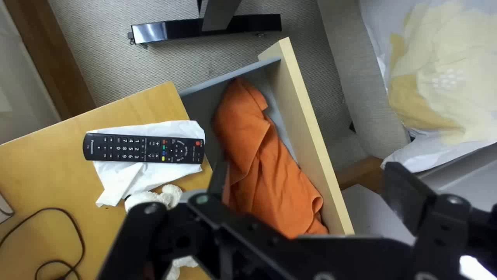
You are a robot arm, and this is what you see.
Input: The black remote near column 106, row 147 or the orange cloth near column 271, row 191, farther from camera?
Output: the orange cloth
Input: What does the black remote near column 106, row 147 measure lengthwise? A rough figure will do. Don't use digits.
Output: twenty-one centimetres
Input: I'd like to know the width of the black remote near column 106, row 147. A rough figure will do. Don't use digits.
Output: five centimetres
